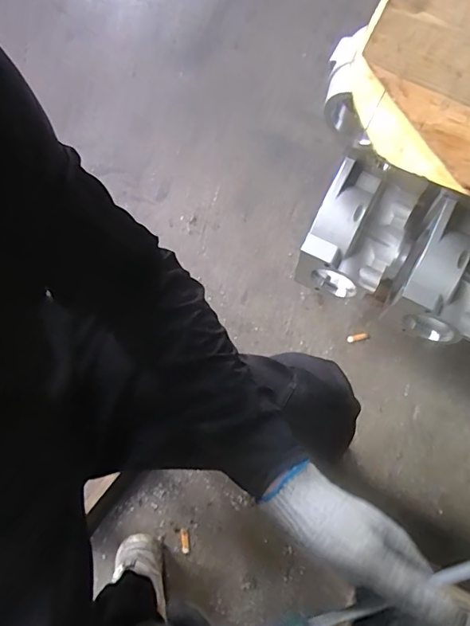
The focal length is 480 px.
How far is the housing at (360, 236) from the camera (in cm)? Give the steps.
Opposite edges: (388, 169), (341, 298)
Physical size ≈ 22.5 cm
Size in pixels = √((388 − 341)² + (298 − 169)²) = 137 px
Distance from the camera = focal length × physical size / size in pixels = 480 × 22.5 / 137 = 78.8 cm
